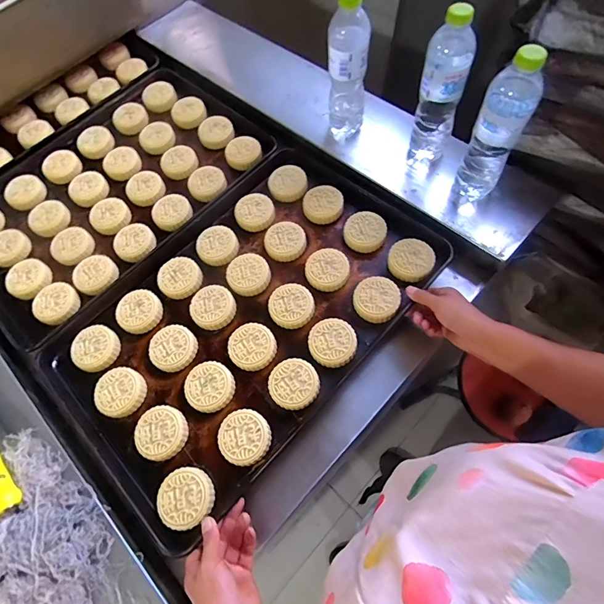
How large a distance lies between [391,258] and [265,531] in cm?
44.0

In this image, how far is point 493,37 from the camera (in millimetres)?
1010

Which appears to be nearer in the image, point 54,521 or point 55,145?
point 54,521

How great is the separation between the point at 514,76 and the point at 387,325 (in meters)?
0.36

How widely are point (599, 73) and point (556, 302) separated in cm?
69.7

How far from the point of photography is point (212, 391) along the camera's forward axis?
0.55m

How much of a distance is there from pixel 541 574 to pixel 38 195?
94.7cm

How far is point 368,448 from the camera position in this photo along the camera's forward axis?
4.391 feet

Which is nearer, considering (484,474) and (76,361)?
(484,474)

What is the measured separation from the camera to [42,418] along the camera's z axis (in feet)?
1.84

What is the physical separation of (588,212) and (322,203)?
1.767ft

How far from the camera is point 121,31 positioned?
88.0cm

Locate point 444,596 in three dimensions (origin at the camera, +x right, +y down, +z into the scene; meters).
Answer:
(0.092, 0.191, 0.243)

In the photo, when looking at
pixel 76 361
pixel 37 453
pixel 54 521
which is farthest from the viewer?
pixel 76 361

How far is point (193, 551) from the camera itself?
45.5cm

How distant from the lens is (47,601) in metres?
0.43

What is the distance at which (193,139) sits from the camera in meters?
0.79

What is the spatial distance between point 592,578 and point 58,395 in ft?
2.15

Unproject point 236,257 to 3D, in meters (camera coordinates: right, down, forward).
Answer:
(-0.113, -0.078, 0.652)

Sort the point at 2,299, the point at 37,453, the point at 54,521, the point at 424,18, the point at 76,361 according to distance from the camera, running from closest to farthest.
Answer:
1. the point at 54,521
2. the point at 37,453
3. the point at 76,361
4. the point at 2,299
5. the point at 424,18

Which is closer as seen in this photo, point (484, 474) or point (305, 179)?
point (484, 474)

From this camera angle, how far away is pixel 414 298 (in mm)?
558

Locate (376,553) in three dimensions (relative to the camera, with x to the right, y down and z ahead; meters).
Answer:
(0.061, 0.207, 0.308)
